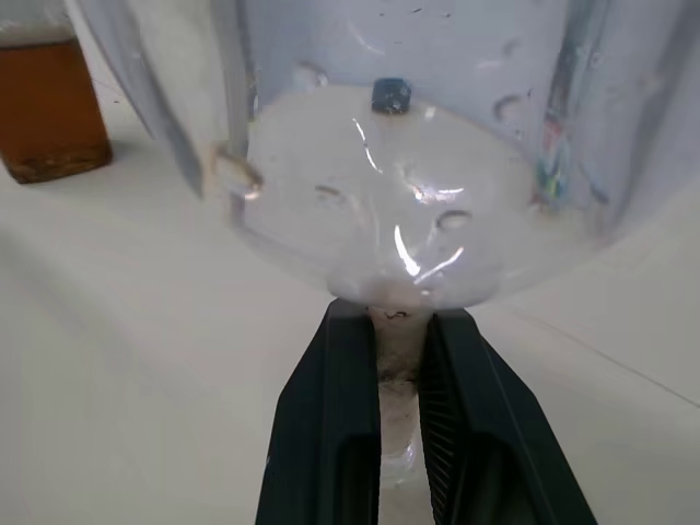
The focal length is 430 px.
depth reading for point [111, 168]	0.259 metres
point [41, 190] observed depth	0.240 metres
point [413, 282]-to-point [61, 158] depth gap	0.170 metres
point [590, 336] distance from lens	0.169 metres
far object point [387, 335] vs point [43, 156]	Point [43, 156]
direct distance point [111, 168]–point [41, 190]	0.039 metres
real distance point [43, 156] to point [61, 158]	0.009 metres
